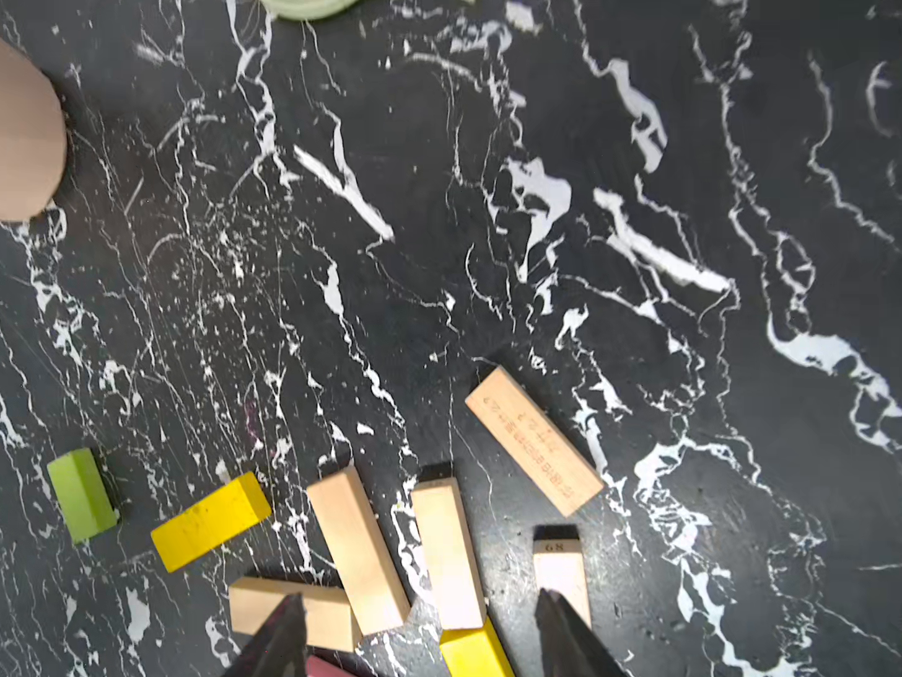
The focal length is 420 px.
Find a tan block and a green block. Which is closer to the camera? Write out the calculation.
Tan block: at (502, 407), depth: about 21.3 cm
Green block: at (81, 494), depth: about 30.9 cm
Depths: 21.3 < 30.9
Closer: tan block
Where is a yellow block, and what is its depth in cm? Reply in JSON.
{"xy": [234, 507], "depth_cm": 26.8}
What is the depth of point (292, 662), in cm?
8.0
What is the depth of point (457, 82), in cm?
21.9
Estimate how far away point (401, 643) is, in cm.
26.0
